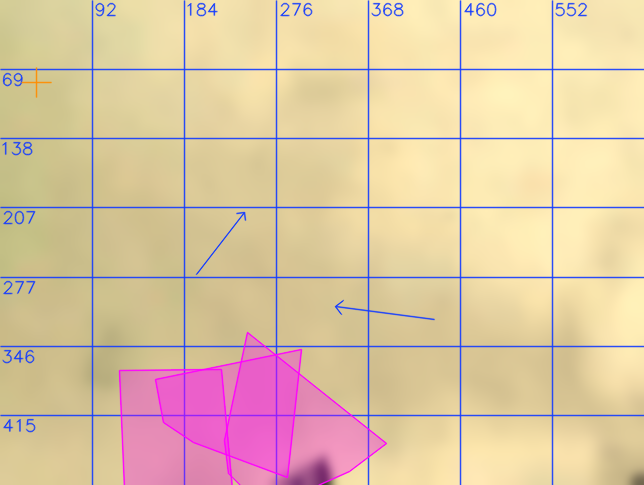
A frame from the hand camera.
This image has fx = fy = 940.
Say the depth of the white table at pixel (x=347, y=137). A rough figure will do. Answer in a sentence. The image puts the white table at pixel (x=347, y=137) at a depth of 14 cm.
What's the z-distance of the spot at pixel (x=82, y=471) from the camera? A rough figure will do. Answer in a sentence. In camera coordinates, the spot at pixel (x=82, y=471) has a depth of 14 cm.
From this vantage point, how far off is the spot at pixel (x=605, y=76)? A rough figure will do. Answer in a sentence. Looking through the camera, the spot at pixel (x=605, y=76) is about 13 cm away.
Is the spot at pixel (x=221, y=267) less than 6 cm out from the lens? Nope.
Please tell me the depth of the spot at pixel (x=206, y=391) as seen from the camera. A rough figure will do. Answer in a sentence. In camera coordinates, the spot at pixel (x=206, y=391) has a depth of 14 cm.
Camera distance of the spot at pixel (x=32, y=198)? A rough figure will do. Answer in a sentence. The depth of the spot at pixel (x=32, y=198) is 14 cm.
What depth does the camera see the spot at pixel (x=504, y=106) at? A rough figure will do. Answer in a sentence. The spot at pixel (x=504, y=106) appears at a camera distance of 13 cm.
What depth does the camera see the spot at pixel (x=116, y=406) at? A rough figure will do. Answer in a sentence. Along the camera's viewing axis, the spot at pixel (x=116, y=406) is 14 cm out.
